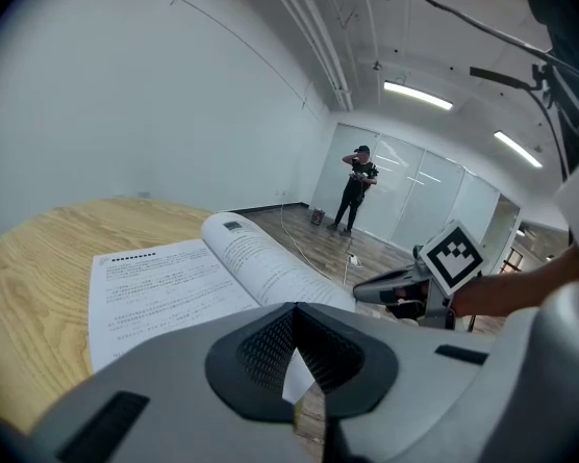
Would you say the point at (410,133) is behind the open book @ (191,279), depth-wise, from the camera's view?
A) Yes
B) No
A
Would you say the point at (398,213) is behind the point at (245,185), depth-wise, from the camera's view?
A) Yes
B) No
A
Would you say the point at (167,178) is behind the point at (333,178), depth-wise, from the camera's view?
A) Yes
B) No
B
